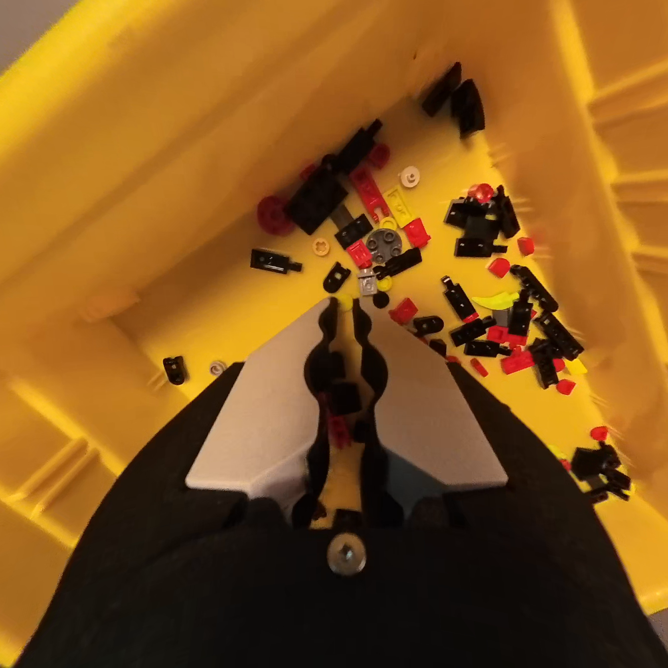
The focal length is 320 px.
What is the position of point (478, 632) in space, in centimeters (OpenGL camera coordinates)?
(1.9, -3.9, -4.2)

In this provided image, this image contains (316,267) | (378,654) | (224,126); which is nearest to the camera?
(378,654)

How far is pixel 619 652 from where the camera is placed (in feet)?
0.13

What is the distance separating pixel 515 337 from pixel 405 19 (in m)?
0.13

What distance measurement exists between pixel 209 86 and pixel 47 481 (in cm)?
12.6

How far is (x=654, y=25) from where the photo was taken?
6.2cm

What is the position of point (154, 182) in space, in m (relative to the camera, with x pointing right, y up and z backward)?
(-0.041, 0.035, -0.078)

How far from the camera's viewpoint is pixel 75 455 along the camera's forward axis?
120 mm

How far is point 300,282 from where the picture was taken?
0.494 feet

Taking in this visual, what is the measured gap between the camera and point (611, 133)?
8.2cm

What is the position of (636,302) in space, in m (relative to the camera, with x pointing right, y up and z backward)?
(0.105, 0.011, -0.106)

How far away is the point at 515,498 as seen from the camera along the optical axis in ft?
0.20

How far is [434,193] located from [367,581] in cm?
13.7

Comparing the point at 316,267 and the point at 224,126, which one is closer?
the point at 224,126

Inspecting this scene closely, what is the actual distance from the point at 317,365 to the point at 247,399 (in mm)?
24

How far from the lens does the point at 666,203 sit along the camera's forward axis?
0.257ft

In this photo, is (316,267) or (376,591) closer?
(376,591)

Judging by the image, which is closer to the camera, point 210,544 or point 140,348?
point 210,544

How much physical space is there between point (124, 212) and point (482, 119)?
4.76 inches

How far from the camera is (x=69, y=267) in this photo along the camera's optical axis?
92 mm

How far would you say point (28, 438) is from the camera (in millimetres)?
111

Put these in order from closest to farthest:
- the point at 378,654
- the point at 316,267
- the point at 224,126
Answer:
the point at 378,654
the point at 224,126
the point at 316,267

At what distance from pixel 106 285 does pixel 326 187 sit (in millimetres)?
89
